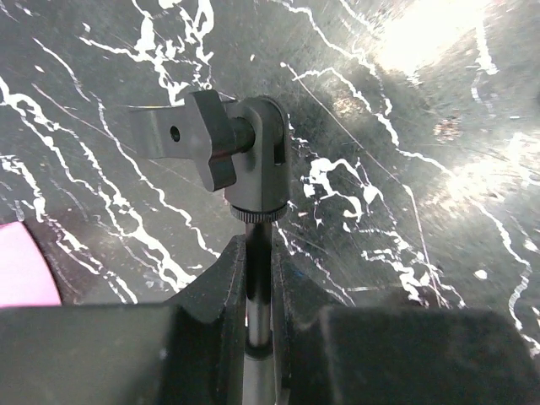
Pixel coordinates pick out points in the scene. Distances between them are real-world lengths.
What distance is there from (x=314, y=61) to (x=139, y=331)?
167 mm

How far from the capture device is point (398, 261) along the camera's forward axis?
18.9 centimetres

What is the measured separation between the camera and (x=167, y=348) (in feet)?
0.12

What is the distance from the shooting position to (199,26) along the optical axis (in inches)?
7.14

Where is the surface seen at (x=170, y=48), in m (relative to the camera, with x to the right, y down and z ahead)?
(-0.054, -0.091, 0.190)

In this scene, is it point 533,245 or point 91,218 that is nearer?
point 533,245

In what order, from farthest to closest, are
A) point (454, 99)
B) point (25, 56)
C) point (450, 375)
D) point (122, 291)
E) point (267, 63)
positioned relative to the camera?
point (122, 291), point (25, 56), point (267, 63), point (454, 99), point (450, 375)

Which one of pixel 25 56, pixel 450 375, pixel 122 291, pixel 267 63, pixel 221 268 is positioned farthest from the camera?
pixel 122 291

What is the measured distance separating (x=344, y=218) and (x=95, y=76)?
0.18m

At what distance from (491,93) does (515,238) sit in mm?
74

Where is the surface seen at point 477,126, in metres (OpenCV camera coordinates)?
(0.103, -0.038, 0.156)

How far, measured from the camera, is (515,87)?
148 millimetres

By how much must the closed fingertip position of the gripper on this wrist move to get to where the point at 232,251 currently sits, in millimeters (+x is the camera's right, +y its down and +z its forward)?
(-10, -1, -27)

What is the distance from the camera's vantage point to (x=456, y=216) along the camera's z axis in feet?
0.56

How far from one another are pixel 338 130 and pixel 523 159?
8.8 centimetres

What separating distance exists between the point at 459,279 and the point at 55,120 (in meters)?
0.28

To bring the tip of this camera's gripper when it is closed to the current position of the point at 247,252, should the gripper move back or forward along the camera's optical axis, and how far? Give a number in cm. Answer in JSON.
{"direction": "back", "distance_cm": 2.3}

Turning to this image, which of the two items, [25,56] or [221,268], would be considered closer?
[221,268]

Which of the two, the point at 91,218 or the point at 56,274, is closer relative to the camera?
the point at 91,218

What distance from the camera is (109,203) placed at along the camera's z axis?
0.24 metres

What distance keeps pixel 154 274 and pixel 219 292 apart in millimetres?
182

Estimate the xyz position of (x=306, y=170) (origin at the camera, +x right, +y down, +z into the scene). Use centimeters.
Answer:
(2.4, -2.0, 18.9)

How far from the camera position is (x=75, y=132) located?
23.0 centimetres

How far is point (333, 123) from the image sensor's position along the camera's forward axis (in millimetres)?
176

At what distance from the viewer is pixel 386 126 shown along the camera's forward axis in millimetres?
169

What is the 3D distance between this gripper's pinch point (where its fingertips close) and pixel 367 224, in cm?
7.2

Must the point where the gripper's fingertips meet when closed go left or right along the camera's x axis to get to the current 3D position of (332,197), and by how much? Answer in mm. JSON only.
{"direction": "right", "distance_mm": 41}
